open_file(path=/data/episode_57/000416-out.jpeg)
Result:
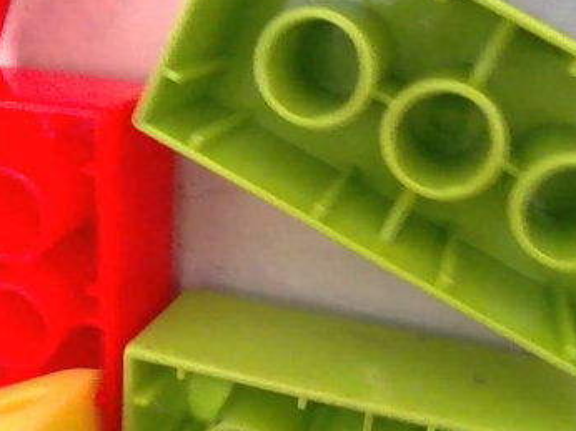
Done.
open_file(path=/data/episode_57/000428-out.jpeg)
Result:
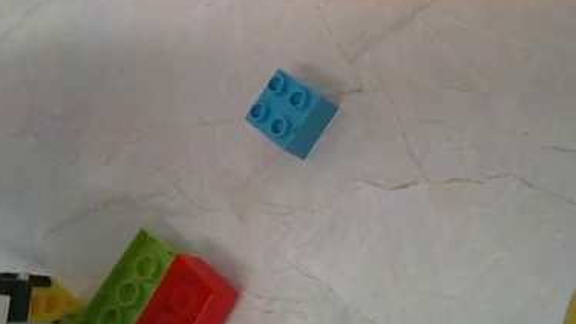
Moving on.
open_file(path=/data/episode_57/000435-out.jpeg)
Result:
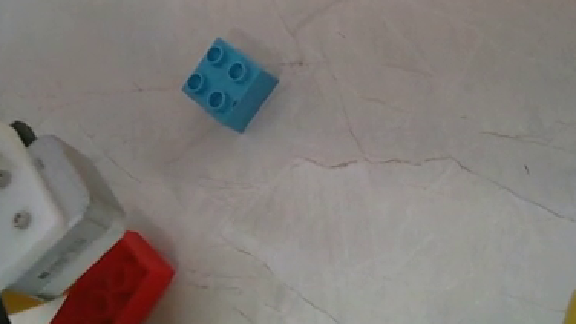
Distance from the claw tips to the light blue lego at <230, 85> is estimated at 8 inches.
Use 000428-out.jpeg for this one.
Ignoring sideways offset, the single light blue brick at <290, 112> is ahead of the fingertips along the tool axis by 8 inches.
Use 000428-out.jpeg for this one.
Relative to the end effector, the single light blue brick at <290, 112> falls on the right.
